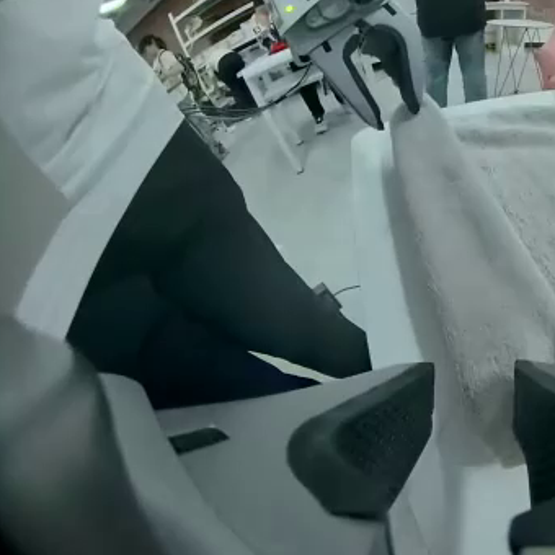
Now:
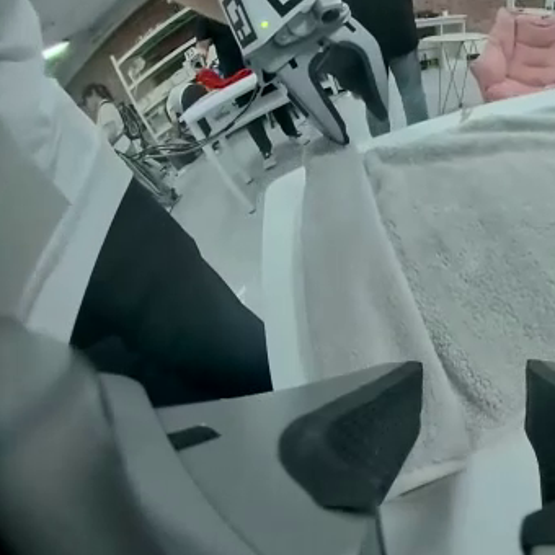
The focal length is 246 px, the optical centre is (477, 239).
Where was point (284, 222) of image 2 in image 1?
[376, 169]
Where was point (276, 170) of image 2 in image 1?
[326, 135]
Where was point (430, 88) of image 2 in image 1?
[490, 71]
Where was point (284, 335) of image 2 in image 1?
[382, 280]
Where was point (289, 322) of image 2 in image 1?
[388, 267]
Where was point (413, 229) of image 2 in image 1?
[527, 191]
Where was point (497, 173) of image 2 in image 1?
out of view
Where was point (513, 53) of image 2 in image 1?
out of view
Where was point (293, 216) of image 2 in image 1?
[386, 164]
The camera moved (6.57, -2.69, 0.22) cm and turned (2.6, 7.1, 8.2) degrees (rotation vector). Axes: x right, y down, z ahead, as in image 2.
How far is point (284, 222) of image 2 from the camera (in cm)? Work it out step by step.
Match in image 1: (376, 169)
Lens distortion: too large to triangulate
Estimated depth ≈ 22.7 cm
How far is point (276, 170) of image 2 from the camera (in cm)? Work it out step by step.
Match in image 1: (326, 135)
Lens distortion: too large to triangulate
Estimated depth ≈ 164.5 cm
